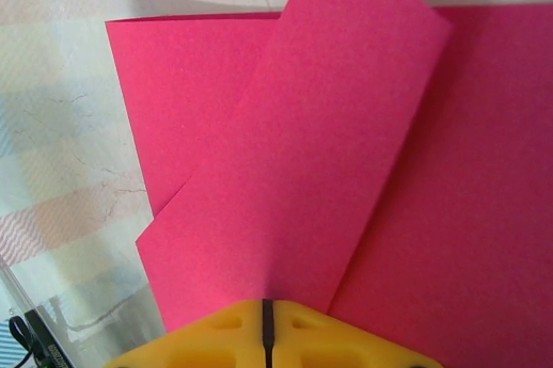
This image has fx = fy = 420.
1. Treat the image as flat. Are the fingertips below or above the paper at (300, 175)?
below
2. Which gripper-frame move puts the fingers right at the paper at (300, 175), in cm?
0.5 cm right / 4.0 cm up / 0.6 cm back
